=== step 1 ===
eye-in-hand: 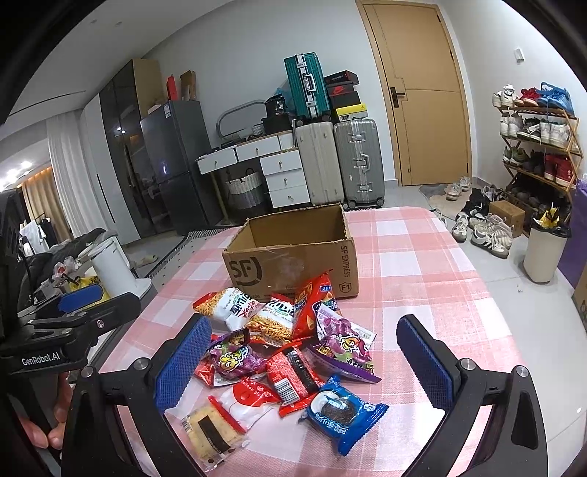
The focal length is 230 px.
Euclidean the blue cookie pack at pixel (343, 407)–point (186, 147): 2.47 m
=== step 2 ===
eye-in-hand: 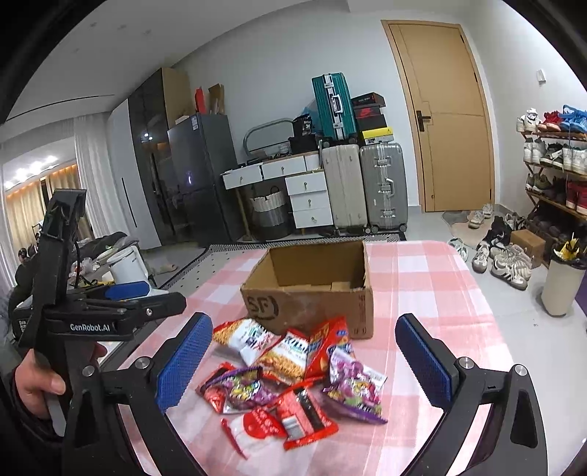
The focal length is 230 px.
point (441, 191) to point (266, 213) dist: 2.00 m
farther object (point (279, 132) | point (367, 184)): point (279, 132)
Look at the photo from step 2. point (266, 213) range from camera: 2.21 m
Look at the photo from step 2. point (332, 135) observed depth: 1.83 m
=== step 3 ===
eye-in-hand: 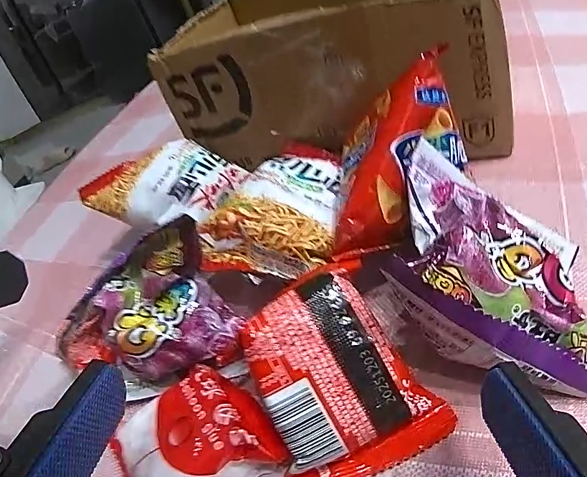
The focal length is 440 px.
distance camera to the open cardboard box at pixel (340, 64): 0.22 m
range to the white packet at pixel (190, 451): 0.14 m
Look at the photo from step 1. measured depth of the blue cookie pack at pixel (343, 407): 0.18 m
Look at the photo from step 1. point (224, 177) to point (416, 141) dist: 2.18 m
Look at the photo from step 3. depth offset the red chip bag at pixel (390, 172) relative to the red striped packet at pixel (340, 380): 0.03 m
